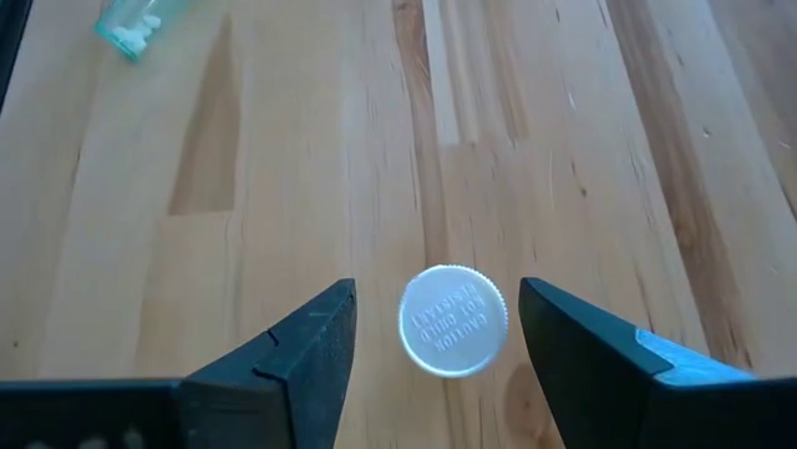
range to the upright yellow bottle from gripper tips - 0.6 inches
